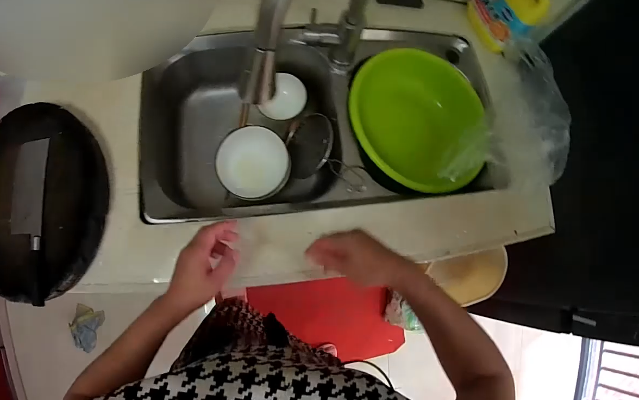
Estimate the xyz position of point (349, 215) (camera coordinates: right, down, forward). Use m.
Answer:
(0.050, 0.025, 0.545)

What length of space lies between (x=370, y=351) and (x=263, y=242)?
3.200 feet

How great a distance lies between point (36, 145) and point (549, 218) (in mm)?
1061

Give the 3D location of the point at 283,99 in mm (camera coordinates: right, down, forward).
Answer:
(-76, -218, 699)

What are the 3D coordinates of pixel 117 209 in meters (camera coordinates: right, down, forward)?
(-0.337, 0.016, 0.487)

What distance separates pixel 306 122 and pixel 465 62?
1.356ft

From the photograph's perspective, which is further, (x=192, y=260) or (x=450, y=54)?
(x=450, y=54)

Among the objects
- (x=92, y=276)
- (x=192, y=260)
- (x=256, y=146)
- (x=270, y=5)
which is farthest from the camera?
(x=256, y=146)

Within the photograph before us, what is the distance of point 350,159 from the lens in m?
0.61

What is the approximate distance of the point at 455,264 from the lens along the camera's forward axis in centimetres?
78.4

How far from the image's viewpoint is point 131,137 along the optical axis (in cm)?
51.1

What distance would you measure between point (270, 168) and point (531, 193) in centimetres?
55.9

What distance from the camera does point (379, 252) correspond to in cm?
40.3

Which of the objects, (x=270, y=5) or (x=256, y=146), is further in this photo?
(x=256, y=146)

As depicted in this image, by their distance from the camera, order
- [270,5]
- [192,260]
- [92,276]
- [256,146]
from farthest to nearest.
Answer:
[256,146] → [92,276] → [192,260] → [270,5]

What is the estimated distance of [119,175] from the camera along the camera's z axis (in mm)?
499

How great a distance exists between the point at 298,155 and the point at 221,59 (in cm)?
27.7

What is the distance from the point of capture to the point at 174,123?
627 millimetres

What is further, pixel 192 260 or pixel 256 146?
pixel 256 146

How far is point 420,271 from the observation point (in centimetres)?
39.0

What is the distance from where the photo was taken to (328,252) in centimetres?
43.3

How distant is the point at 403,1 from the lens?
2.124 ft

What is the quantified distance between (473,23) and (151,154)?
2.491 ft
